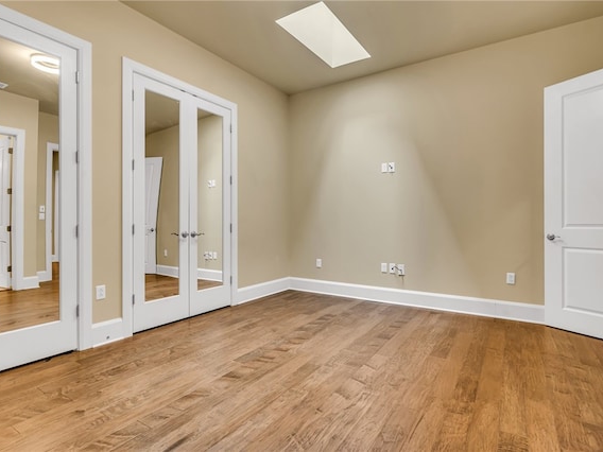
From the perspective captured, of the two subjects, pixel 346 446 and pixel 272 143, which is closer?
pixel 346 446

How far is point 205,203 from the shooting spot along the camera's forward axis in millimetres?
3845

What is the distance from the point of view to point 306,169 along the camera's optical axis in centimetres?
495

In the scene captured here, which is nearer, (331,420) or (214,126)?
(331,420)

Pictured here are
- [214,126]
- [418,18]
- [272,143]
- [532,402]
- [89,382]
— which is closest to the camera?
[532,402]

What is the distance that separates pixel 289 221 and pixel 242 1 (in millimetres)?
2956

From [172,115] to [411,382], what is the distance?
3334 millimetres

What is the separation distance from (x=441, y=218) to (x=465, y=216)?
27 centimetres

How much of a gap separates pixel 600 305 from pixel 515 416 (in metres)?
1.88

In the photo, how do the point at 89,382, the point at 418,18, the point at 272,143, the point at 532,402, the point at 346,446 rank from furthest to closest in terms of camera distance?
the point at 272,143 > the point at 418,18 > the point at 89,382 > the point at 532,402 > the point at 346,446

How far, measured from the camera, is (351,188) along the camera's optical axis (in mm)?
4512

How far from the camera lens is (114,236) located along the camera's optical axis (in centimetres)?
297

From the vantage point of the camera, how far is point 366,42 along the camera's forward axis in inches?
140

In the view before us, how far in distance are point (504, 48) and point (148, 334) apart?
15.6 feet

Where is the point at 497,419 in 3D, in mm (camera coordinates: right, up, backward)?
(1050, -1037, -1678)

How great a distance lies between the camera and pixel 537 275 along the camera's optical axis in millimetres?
3266

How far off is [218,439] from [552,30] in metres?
4.58

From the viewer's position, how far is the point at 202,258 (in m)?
3.78

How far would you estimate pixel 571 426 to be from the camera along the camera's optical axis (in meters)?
1.61

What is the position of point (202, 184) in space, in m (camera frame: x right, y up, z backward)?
(-1.15, 0.49, -3.80)

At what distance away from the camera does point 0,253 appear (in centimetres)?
237

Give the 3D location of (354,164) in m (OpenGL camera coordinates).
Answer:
(0.74, 0.86, -4.49)

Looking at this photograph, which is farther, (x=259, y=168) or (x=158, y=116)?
(x=259, y=168)
